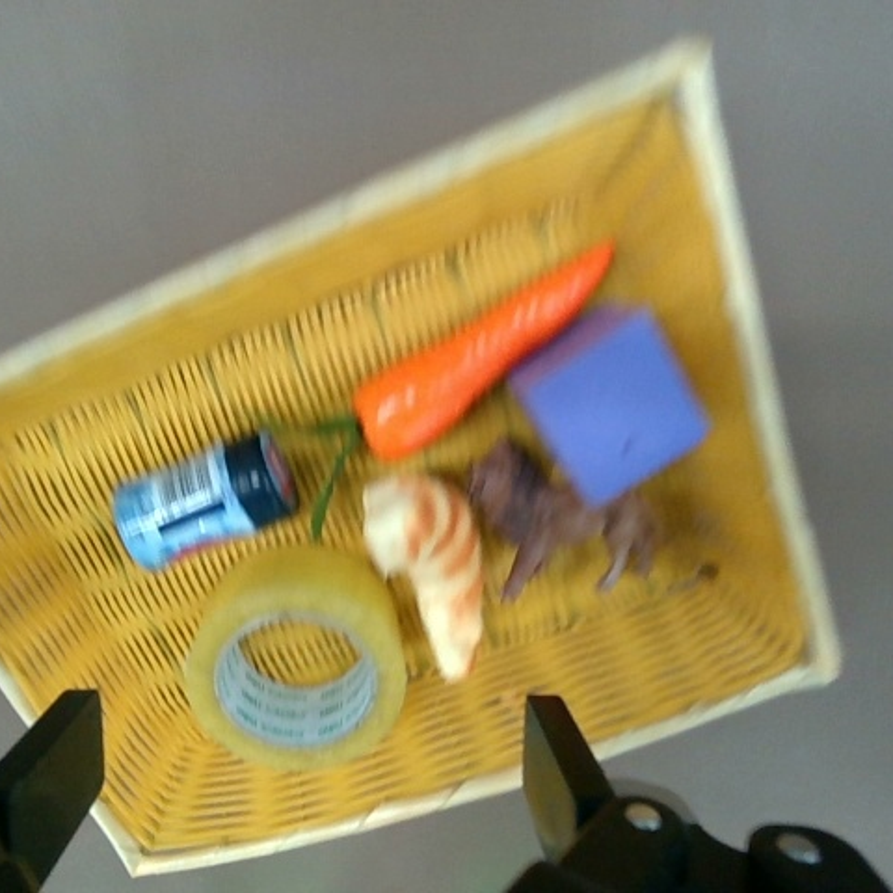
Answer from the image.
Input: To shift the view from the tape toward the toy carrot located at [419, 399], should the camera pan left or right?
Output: Right.
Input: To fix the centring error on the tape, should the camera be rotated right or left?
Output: Left.
